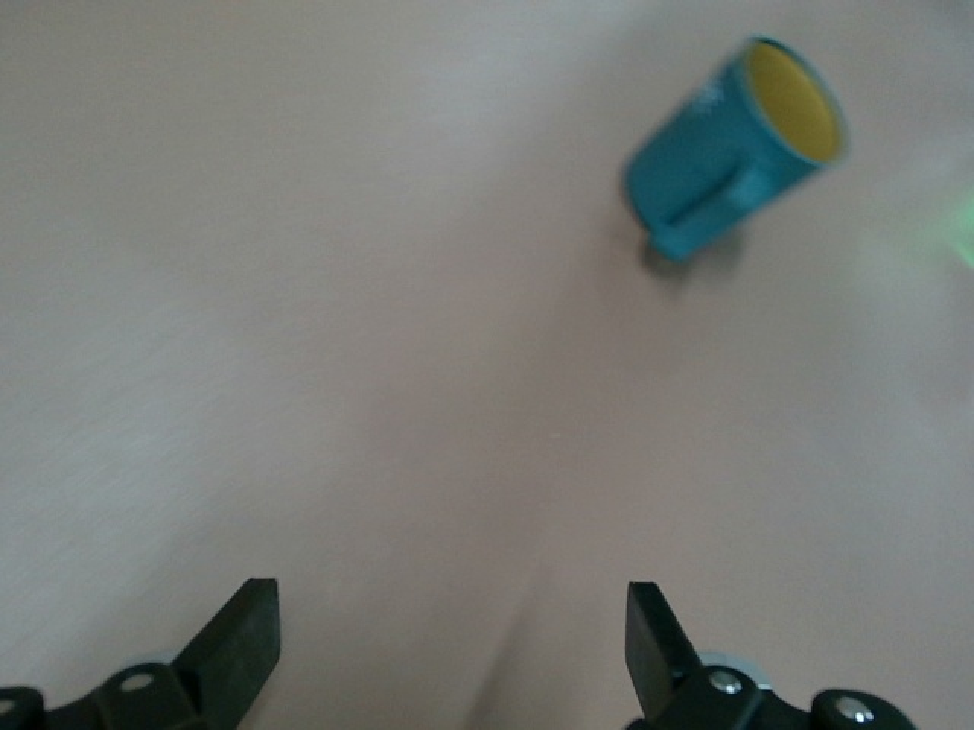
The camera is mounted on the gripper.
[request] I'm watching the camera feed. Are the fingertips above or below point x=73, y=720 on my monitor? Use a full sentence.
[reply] In the picture, the fingertips are above point x=73, y=720.
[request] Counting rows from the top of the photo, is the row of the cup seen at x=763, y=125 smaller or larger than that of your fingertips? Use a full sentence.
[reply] The row number is smaller for the cup seen at x=763, y=125.
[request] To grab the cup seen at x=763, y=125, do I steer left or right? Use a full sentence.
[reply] In this image, the cup seen at x=763, y=125 sits on the gripper's right.
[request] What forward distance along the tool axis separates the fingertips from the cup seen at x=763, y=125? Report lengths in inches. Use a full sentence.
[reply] The gripper's remaining advance to be level with the cup seen at x=763, y=125 is 5.5 in.
